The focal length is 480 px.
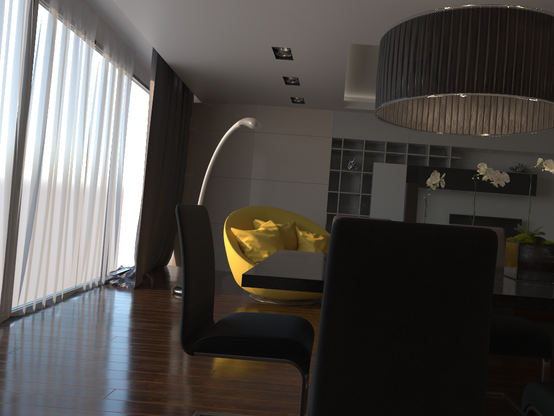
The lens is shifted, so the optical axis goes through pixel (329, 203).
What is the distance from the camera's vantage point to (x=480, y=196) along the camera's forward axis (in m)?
7.39

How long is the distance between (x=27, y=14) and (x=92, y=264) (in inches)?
98.5

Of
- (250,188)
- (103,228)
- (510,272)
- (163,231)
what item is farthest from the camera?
(250,188)

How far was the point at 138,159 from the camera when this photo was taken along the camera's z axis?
6350 mm

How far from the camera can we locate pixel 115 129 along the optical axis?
521cm

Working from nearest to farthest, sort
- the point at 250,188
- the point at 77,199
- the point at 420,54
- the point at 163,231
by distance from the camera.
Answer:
the point at 420,54 < the point at 77,199 < the point at 163,231 < the point at 250,188

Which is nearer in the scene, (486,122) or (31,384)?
(486,122)

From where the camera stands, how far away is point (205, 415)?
2.17 meters

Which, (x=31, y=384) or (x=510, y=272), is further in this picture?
(x=31, y=384)

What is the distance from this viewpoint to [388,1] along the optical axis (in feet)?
11.1

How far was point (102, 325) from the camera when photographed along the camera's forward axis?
11.8 feet

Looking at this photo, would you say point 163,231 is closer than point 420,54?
No

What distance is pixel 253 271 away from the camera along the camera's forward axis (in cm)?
157

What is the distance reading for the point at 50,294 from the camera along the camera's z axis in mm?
4070

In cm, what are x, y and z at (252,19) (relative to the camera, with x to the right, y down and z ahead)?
(-63, -150, 389)

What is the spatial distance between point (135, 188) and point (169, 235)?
0.84 metres

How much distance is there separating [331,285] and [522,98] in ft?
3.43

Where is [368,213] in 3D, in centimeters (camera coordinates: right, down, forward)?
(60, 16, 738)

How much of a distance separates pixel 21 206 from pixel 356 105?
176 inches

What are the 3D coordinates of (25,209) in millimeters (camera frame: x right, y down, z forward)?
(-2293, 46, 3588)

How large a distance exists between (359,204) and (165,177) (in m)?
2.74

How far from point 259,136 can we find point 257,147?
16 cm

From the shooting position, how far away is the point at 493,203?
24.2 feet
